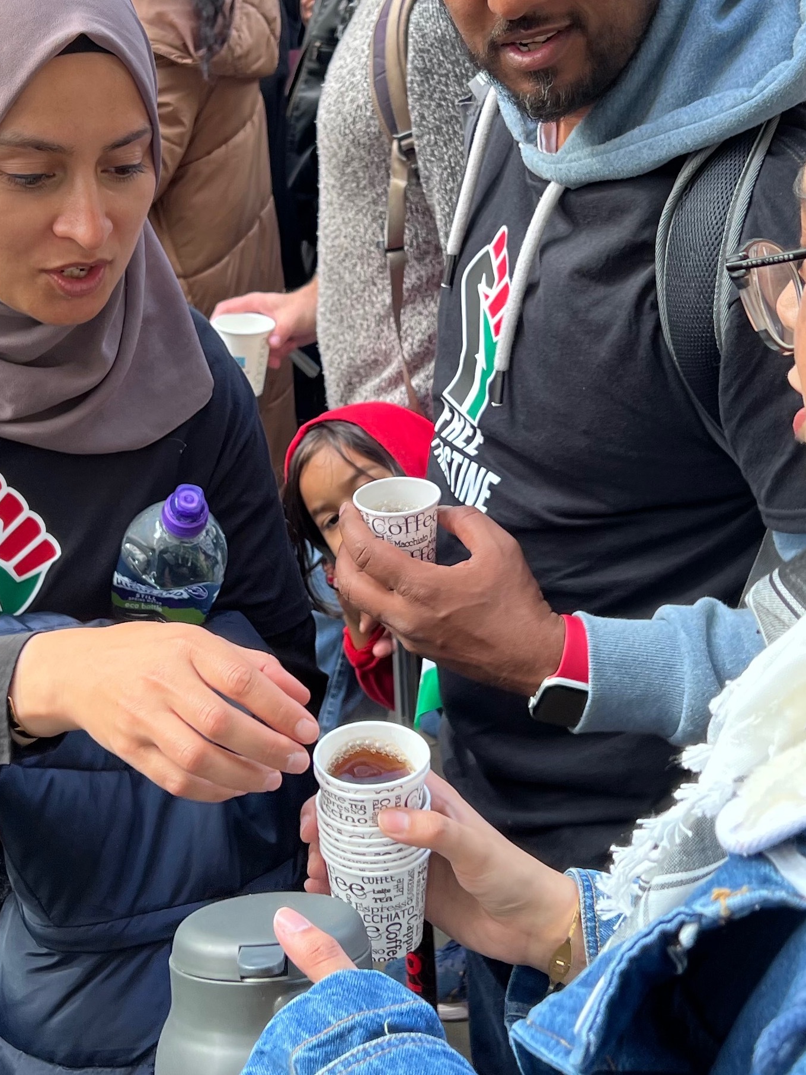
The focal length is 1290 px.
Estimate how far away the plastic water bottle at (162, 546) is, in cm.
193.2
